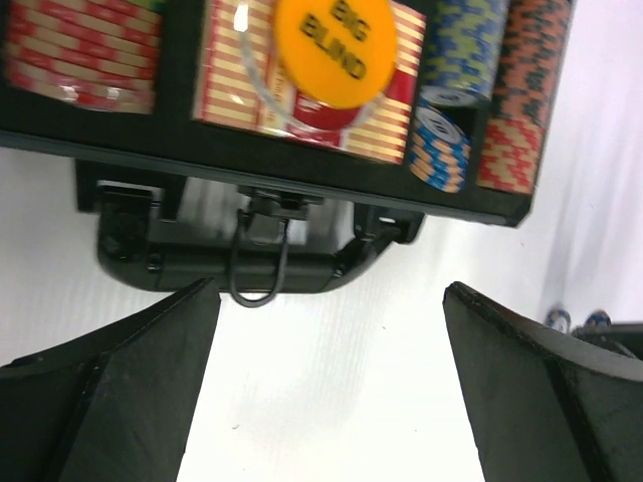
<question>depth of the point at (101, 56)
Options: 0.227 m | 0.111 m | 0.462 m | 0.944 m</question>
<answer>0.111 m</answer>
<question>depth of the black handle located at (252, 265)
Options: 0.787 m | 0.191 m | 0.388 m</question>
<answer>0.191 m</answer>
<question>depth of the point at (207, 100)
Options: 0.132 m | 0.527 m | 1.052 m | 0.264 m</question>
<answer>0.132 m</answer>
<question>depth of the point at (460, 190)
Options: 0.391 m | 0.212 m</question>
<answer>0.212 m</answer>
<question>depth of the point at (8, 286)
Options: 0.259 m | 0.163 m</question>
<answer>0.163 m</answer>
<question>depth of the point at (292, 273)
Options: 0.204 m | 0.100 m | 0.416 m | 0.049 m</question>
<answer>0.204 m</answer>
